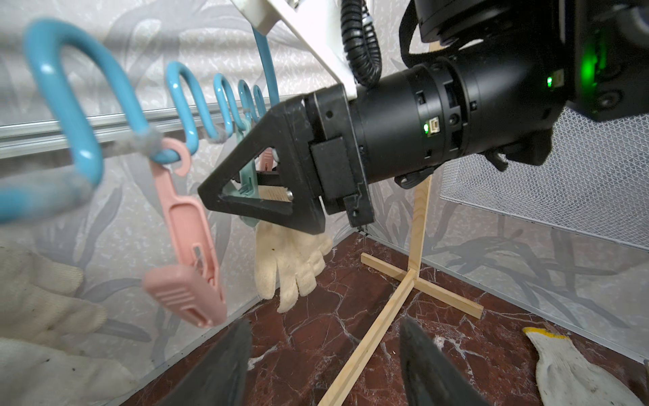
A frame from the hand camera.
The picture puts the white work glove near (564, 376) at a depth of 344mm.
